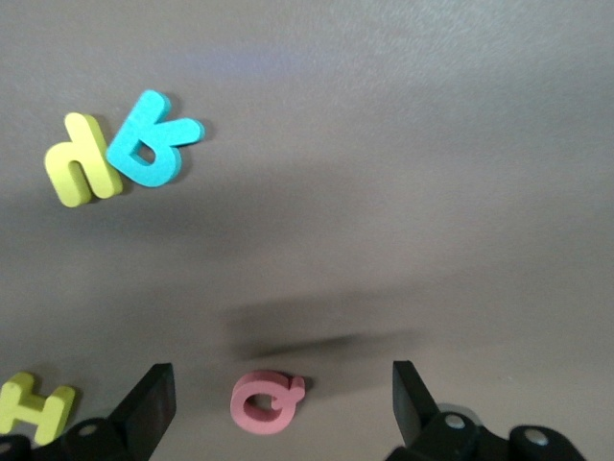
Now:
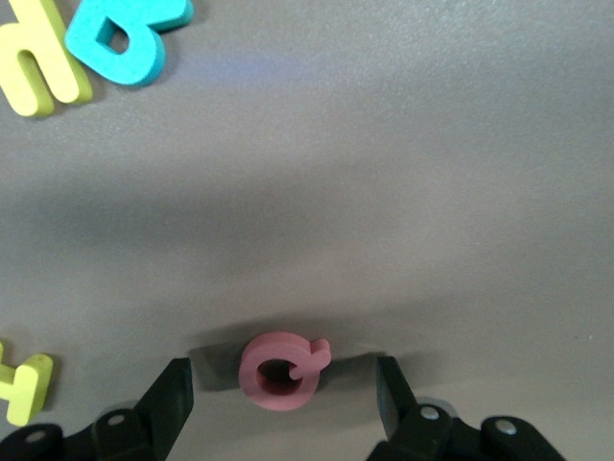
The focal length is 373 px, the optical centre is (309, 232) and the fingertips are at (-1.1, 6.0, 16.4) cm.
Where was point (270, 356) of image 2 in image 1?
[256, 391]
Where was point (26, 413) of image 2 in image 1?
[51, 436]
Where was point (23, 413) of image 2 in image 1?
[48, 436]
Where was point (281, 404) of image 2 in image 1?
[265, 429]
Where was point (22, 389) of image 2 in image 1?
[49, 415]
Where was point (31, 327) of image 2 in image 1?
[57, 363]
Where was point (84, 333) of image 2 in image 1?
[103, 368]
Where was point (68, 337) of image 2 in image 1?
[89, 372]
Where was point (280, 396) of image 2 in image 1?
[265, 422]
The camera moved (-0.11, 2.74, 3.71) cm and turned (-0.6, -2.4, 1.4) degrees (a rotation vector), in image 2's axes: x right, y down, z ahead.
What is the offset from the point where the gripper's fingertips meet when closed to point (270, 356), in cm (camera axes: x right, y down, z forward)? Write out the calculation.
Match in image 1: (256, 391)
Lens distortion: small
Without the rotation = (256, 391) rotated by (0.6, 2.4, -1.4) degrees = (276, 387)
Parallax in y = 387 - 356 = 31 px
Pixels from centre = 387 - 232 = 155 px
Depth = (focal length * move down - pixels from centre * move ahead) / parallax = (373 * 2.74 - 155 * 3.71) / 31 = (1022.02 - 575.05) / 31 = 446.97 / 31 = 14.4 cm
Right of the camera = (x - centre x) * depth / focal length = (270 - 309) * 14.4 / 373 = -1.5 cm
Down from the camera = (y - centre y) * depth / focal length = (356 - 232) * 14.4 / 373 = 4.8 cm
Offset = (right, down, depth) - fingertips = (-1.5, 4.8, 14.4) - (-1.1, 6.0, 16.4) = (-0.4, -1.2, -2.0) cm
Between the fingers? maybe
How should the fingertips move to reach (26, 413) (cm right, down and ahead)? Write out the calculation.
Match in image 1: (51, 436)
Lens distortion: small
Without the rotation = (51, 436) rotated by (0.6, 2.4, -1.4) degrees = (80, 431)
Parallax in x = 80 - 26 = 54 px
Pixels from centre = 80 - 309 = -229 px
Depth = (focal length * move right - pixels from centre * move ahead) / parallax = (373 * (-0.11) - (-229) * 3.71) / 54 = (-41.03 - (-849.59)) / 54 = 808.56 / 54 = 15.0 cm
Right of the camera ≈ -11.5 cm
Down from the camera ≈ 7.4 cm
Offset = (right, down, depth) - fingertips = (-11.5, 7.4, 15.0) - (-1.1, 6.0, 16.4) = (-10.4, 1.4, -1.4) cm
Between the fingers? no
